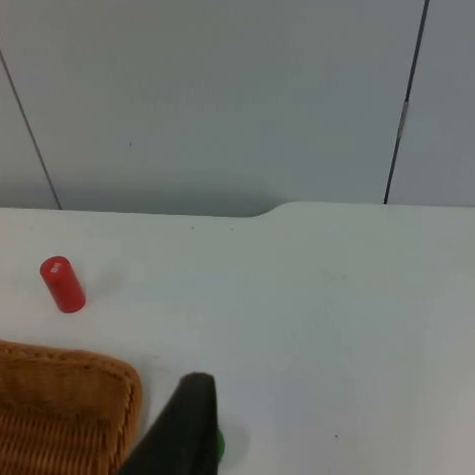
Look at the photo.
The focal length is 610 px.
Starting from the centre of the picture, which direction leads away from the basket at (9, 408), left or right?
right
If this photo were mirrored left to right, would the red cylinder at (56, 270) end up on the left half?
no
If a curtain were drawn across the photo starting from the left edge, would the red cylinder at (56, 270) be hidden before the centre is?
yes
